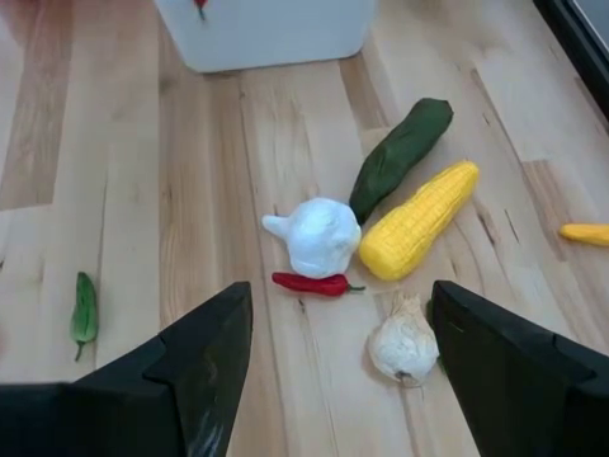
**Which side of the dark cucumber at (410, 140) do I nudge, right or left, so it ends up closer to the middle of the image? Format: JSON**
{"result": "right"}

**Which side of the dark cucumber would you tap to send it toward the middle of the picture, right or left? Format: JSON**
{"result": "right"}

